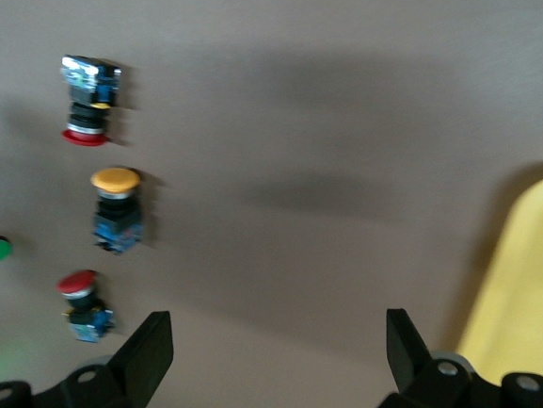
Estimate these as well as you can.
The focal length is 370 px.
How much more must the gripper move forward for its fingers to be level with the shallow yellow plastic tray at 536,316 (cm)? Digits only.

10.1

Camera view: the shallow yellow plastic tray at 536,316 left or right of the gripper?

right

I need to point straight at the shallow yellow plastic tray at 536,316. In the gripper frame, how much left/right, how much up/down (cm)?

right 18.8 and down 5.3

